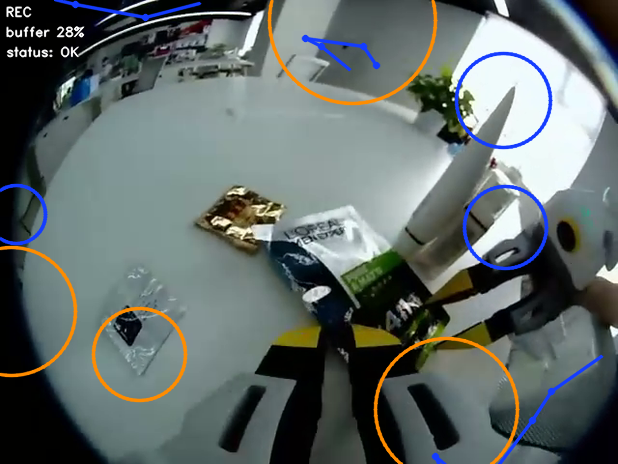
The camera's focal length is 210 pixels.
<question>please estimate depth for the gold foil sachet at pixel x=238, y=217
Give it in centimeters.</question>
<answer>approximately 16.5 cm</answer>
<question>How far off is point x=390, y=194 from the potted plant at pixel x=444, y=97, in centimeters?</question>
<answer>approximately 80.9 cm</answer>
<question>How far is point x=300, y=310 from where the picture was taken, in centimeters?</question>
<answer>approximately 13.2 cm</answer>
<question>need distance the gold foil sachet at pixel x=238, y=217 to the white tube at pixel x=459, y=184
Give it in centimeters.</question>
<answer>approximately 17.8 cm</answer>
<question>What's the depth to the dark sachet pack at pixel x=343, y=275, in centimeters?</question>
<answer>approximately 15.5 cm</answer>
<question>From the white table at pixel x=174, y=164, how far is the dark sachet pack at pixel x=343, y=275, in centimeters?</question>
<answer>approximately 23.2 cm</answer>
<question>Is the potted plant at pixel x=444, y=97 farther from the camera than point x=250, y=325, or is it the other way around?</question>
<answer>the potted plant at pixel x=444, y=97</answer>
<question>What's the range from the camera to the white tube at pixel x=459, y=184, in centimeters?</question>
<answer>approximately 12.3 cm</answer>
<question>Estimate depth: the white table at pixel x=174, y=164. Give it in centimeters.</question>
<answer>approximately 18.3 cm</answer>
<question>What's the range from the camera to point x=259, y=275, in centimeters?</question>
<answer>approximately 13.9 cm</answer>
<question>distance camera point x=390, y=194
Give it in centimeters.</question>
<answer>approximately 26.7 cm</answer>
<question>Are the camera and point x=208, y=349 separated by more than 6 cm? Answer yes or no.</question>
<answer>yes</answer>
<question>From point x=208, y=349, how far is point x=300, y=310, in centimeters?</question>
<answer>approximately 6.9 cm</answer>
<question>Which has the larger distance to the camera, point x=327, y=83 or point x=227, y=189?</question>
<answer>point x=327, y=83</answer>
